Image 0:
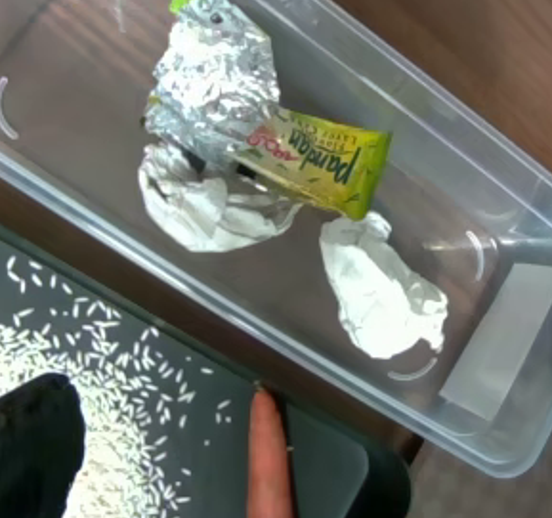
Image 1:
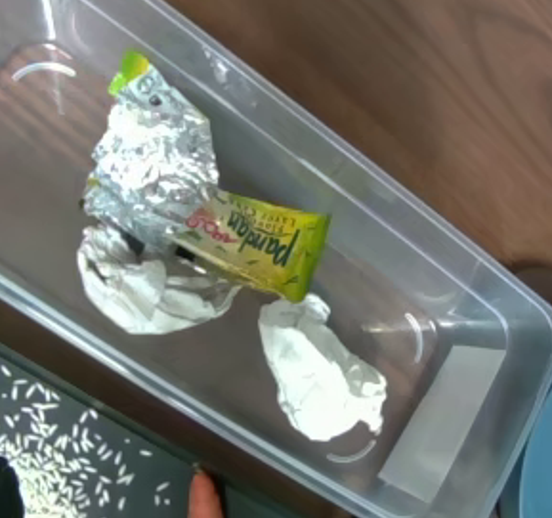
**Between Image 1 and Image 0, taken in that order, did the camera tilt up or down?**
down

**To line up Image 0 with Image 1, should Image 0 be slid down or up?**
down

